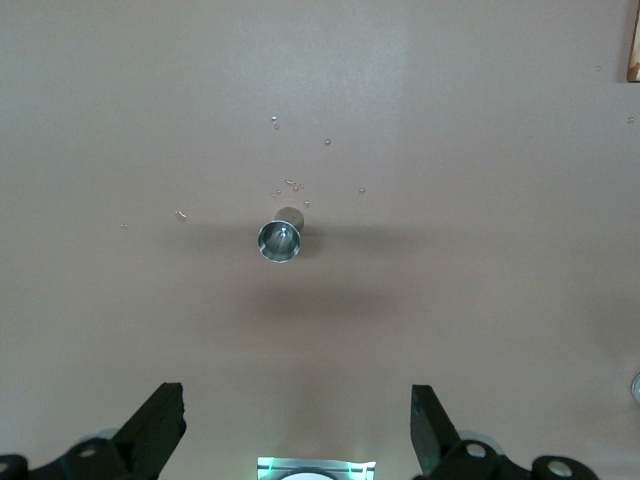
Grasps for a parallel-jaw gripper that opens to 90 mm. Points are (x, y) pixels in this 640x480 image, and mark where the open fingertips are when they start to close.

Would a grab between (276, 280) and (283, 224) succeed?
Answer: No

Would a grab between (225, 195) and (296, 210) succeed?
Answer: No

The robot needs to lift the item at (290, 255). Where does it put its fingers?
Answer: [[255, 223], [307, 249]]

